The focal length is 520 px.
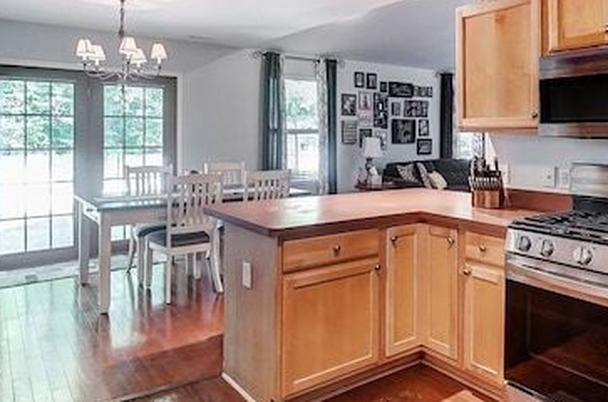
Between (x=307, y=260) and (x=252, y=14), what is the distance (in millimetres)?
2843

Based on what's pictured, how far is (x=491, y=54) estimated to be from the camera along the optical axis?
8.49ft

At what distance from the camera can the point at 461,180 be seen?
7.30 meters

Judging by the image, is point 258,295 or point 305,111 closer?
point 258,295

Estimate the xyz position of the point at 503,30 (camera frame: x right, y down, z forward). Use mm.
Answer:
(1032, -882, 2507)

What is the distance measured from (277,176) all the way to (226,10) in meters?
1.45

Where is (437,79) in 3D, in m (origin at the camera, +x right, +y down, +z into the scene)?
(2.21, -2.00, 8.18)

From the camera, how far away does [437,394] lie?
8.51 feet

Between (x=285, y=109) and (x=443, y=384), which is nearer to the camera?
(x=443, y=384)

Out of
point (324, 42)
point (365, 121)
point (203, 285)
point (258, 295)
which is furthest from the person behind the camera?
point (365, 121)

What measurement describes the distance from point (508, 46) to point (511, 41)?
0.10ft

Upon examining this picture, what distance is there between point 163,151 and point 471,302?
431 cm

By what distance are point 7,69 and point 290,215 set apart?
3.89 m

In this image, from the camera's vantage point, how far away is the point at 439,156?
27.2 ft

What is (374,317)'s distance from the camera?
2.65 metres

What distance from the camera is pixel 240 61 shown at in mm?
6296

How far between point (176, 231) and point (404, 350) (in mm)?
2177

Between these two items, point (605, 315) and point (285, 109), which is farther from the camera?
point (285, 109)

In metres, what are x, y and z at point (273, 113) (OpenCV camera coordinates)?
(-0.34, -1.09, 6.46)

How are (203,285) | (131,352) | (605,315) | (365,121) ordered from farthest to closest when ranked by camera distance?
(365,121), (203,285), (131,352), (605,315)

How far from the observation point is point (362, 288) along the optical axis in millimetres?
2578

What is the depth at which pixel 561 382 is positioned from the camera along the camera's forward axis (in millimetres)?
1990

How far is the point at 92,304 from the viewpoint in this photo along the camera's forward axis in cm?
430
